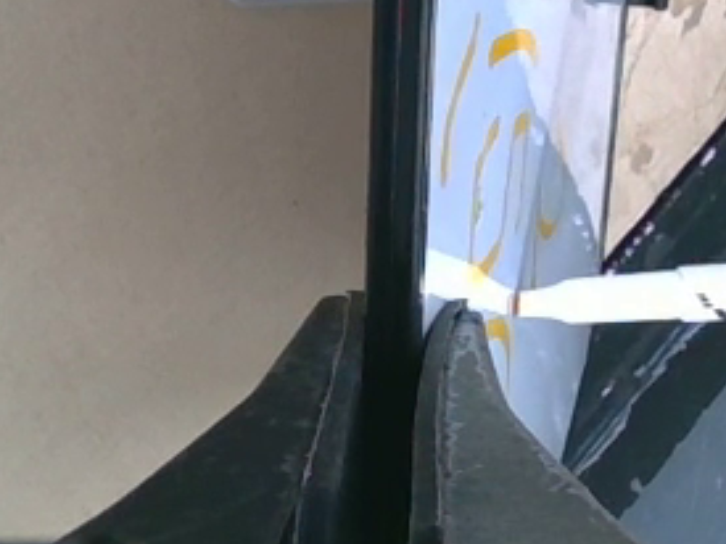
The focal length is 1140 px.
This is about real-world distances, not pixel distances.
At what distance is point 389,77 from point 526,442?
1.58 inches

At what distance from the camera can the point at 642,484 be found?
52.3 cm

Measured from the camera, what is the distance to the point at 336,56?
1.163ft

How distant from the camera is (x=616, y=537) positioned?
2.93 inches

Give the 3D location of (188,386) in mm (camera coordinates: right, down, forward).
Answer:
(-53, 35, 368)

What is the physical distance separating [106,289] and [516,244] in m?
0.18

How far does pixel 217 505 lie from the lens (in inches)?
3.38

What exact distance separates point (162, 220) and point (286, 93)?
54mm

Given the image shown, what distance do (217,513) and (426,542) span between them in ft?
0.05

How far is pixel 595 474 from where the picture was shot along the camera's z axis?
19.65 inches

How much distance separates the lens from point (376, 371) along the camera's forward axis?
0.12 meters

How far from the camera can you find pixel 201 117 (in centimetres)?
33.5

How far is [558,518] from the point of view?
0.08 metres

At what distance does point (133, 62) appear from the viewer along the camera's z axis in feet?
1.04

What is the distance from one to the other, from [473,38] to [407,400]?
45 mm

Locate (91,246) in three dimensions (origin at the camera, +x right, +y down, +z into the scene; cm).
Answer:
(-7.6, -0.8, 33.0)

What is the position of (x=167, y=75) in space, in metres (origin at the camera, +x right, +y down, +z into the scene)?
(-0.055, -0.056, 0.323)
